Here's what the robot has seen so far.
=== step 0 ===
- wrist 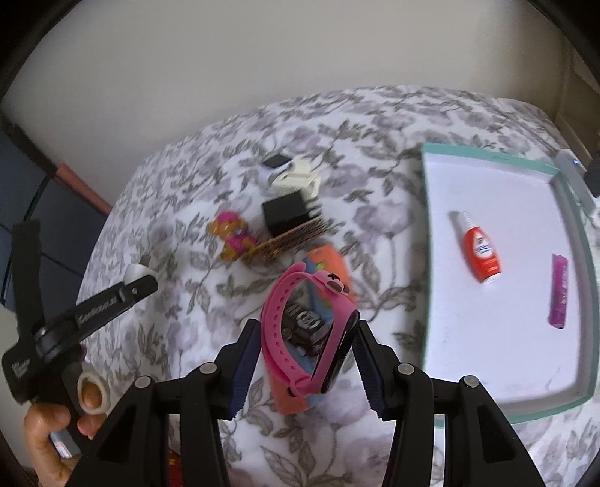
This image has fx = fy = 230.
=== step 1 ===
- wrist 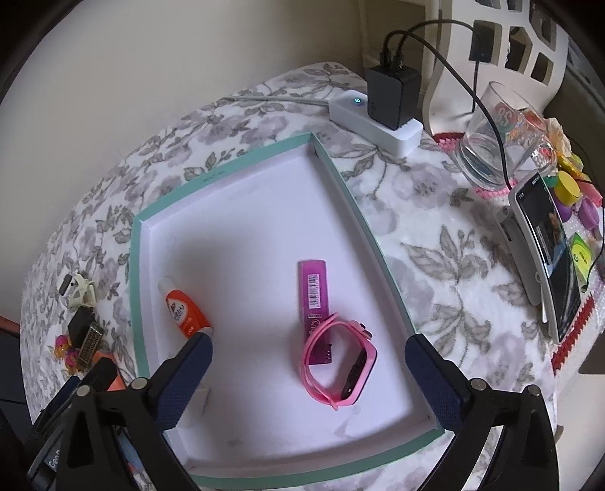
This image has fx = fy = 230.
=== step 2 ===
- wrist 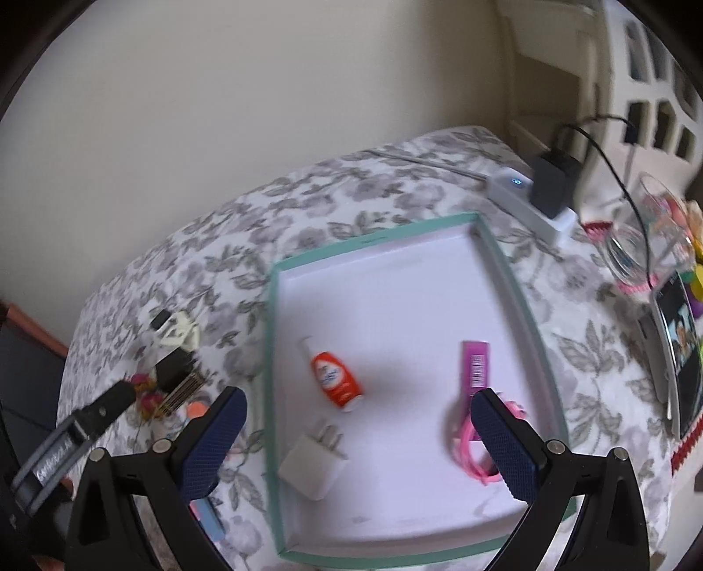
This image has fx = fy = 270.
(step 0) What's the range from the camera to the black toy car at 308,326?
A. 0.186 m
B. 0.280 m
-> A
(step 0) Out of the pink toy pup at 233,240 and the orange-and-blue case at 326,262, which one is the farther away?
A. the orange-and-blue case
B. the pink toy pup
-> B
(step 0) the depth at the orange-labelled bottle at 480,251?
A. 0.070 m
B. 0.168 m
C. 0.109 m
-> B
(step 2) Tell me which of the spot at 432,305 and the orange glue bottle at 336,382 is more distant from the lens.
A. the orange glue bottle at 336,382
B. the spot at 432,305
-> B
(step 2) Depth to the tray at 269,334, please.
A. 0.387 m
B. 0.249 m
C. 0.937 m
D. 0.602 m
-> B
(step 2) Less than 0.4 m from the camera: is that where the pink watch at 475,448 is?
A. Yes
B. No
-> A
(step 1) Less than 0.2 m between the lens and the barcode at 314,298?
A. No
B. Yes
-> B
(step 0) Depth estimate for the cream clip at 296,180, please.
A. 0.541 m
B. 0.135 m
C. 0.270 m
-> C
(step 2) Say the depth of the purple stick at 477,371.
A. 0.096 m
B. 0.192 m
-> B
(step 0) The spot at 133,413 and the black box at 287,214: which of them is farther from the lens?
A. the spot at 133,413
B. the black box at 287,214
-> B
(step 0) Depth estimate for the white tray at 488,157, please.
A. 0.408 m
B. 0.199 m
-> B
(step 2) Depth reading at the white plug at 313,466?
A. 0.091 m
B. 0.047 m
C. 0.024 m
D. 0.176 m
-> D
